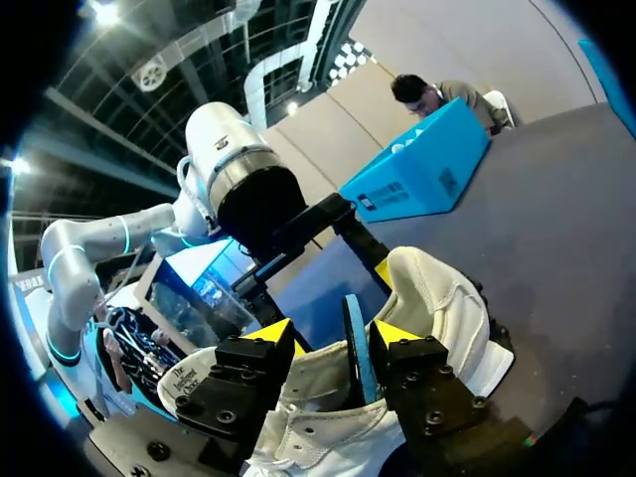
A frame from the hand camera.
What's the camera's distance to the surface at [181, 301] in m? 1.83 meters from the camera.
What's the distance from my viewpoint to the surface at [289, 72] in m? 3.92 meters.
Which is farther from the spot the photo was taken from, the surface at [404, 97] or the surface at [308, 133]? The surface at [308, 133] is further.
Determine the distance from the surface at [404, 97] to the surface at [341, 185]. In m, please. They're about 1.43 meters apart.
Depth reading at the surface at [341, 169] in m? Roughly 2.21 meters.
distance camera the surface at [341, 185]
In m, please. 2.22 meters from the camera.
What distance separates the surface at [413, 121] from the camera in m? 2.18 meters from the camera.
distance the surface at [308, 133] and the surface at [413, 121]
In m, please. Approximately 1.34 meters.
